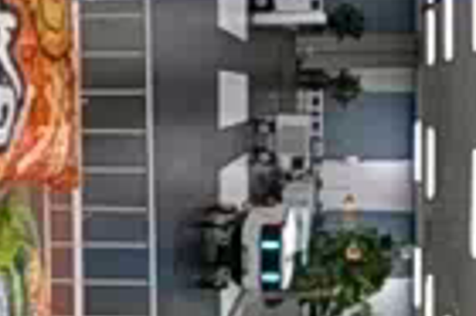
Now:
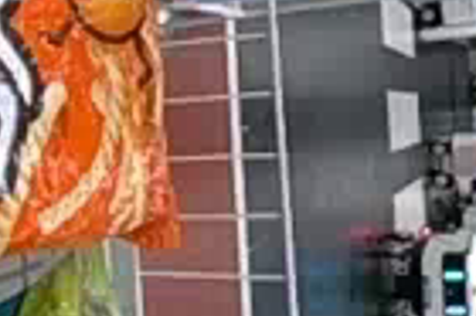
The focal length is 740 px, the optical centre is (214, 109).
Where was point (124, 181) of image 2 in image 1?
[57, 142]
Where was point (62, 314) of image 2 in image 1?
[14, 225]
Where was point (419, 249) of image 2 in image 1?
[241, 221]
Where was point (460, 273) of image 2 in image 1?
[276, 243]
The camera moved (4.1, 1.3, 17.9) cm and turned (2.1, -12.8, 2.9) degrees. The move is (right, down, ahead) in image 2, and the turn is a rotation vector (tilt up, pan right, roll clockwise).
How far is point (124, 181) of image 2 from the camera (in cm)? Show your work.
In image 1: (57, 142)
Lens distortion: small
Without the rotation = (57, 142) rotated by (-2.1, 12.8, -2.9) degrees = (227, 172)
Disparity in x = 227 - 124 = 103 px
Pixels from centre = 227 - 214 = 13 px
Depth = (focal length × move right - pixels from centre × move ahead) / disparity = (740 × 4.1 - 13 × 17.9) / 103 = (3034 - 232.7) / 103 = 2801.3 / 103 = 27.2 cm
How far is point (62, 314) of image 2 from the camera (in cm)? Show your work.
In image 1: (14, 225)
Lens distortion: small
Without the rotation = (14, 225) rotated by (-2.1, 12.8, -2.9) degrees = (190, 254)
Disparity in x = 190 - 62 = 128 px
Pixels from centre = 190 - 214 = -24 px
Depth = (focal length × move right - pixels from centre × move ahead) / disparity = (740 × 4.1 - (-24) × 17.9) / 128 = (3034 - (-429.6)) / 128 = 3463.6 / 128 = 27.1 cm
